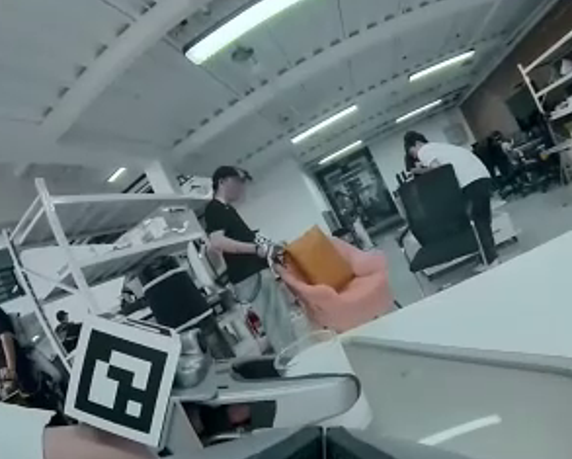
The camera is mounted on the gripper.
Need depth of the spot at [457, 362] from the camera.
0.7 ft.

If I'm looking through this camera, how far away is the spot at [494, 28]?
12.5 ft.

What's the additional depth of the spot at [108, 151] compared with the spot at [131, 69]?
1.9 ft.

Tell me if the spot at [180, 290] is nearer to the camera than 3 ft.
Yes.

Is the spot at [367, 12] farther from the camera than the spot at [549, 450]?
Yes.

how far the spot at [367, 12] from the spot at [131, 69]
8.1 ft.

